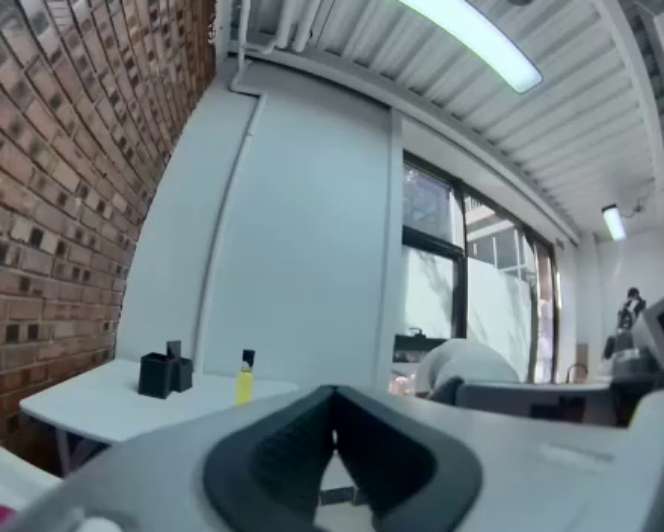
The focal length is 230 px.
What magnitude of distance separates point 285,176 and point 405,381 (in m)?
1.532

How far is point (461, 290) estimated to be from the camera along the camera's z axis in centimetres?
182.5

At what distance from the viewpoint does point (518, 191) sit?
2068 millimetres

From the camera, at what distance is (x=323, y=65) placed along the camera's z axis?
128.6 centimetres

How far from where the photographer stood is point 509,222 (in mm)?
2453

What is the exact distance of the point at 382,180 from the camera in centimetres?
139.8

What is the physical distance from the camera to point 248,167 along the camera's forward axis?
3.628 ft

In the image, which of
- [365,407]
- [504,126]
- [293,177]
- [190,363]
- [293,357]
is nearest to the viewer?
[365,407]

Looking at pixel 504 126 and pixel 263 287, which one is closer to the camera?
pixel 263 287

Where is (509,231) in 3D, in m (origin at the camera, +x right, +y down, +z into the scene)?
(2.196, -0.434, 2.415)

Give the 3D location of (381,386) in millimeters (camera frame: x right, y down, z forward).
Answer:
(259, 622, 1080)

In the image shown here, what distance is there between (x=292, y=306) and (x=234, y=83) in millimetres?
1403

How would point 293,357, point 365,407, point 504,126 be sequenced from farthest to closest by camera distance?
point 504,126 > point 293,357 > point 365,407

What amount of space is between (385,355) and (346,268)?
50.6 centimetres

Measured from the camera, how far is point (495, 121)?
1640mm

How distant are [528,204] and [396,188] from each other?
81.28 inches

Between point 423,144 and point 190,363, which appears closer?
point 190,363

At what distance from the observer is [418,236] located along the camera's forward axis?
68.01 inches

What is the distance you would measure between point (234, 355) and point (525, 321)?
3.127 metres

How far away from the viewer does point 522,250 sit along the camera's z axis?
2.476 meters

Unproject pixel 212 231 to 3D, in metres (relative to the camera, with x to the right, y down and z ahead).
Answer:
(-0.560, -0.163, 0.979)

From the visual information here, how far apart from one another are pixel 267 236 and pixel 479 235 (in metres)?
2.142

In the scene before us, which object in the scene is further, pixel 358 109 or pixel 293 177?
pixel 358 109
